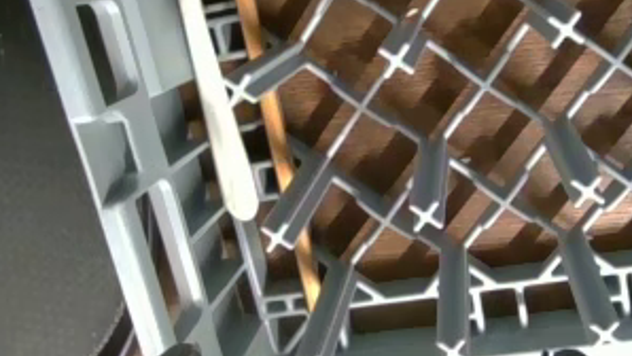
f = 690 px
The extra depth of the point at (x=83, y=342) over the point at (x=367, y=24) is 8 centimeters.
The range from the camera to the point at (x=126, y=107) is 25 centimeters.
From the point at (x=594, y=115) to the point at (x=83, y=342) it is 29 centimeters.
Taking depth into account, the point at (x=484, y=348) and the point at (x=503, y=191) are 7 centimeters apart.
The distance between the lens and the point at (x=350, y=234) is 34 centimeters.
The distance from the point at (x=126, y=107) to the point at (x=350, y=234) is 13 centimeters.
The camera sees the point at (x=484, y=348) at a depth of 32 centimeters.
From where the picture was taken, the point at (x=503, y=191) is about 31 centimeters away.
